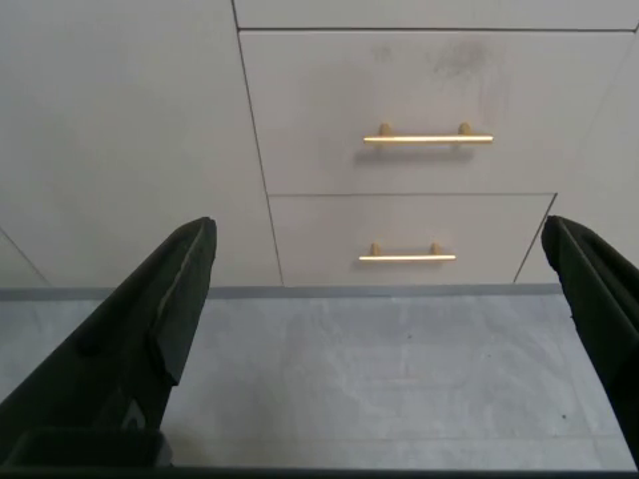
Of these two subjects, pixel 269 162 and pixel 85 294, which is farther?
pixel 85 294

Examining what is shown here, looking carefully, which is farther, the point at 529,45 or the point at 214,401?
the point at 214,401

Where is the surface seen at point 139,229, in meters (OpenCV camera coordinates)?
(-0.266, -0.015, 0.666)

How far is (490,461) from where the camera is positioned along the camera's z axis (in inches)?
24.87

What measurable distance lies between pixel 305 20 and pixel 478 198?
0.327 metres

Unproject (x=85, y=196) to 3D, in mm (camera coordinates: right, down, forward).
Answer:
(-317, -59, 615)

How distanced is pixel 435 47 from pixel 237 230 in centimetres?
37.6

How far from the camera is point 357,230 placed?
647 mm

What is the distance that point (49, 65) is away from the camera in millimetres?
466

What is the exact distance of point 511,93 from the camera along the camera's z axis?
465 millimetres

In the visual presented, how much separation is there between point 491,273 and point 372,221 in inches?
10.13

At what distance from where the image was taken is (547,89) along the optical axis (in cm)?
46.1

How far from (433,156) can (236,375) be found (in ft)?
1.521

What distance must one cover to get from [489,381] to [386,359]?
17.0 centimetres

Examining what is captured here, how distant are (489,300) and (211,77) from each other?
60.5cm

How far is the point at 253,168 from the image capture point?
560 mm

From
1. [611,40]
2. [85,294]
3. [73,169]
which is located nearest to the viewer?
[611,40]

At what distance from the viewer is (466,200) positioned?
590mm

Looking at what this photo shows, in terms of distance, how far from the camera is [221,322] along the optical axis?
77.8cm

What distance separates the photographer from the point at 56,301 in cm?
84.1

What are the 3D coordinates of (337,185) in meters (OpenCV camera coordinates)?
(0.025, -0.072, 0.577)

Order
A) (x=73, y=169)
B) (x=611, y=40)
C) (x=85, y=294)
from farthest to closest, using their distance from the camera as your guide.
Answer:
(x=85, y=294) > (x=73, y=169) > (x=611, y=40)
